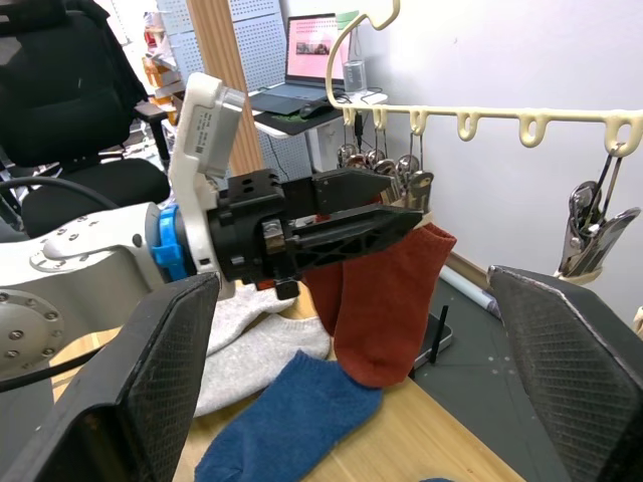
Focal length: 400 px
> What's the z-distance of the light grey sock at pixel [251, 346] from the camera, in m?
0.418m
> What's the z-distance of the point at [158, 381] from the camera, in m?
0.068m
> What's the z-distance of the point at [268, 262] from the camera, in m?
0.204m
> What's the z-distance of the point at [247, 430] from the camera, in m?
0.333m
> What's the z-distance of the point at [396, 325] from the camera, in m?
0.341m
> What's the z-distance of the point at [398, 369] from the camera, in m?
0.353m
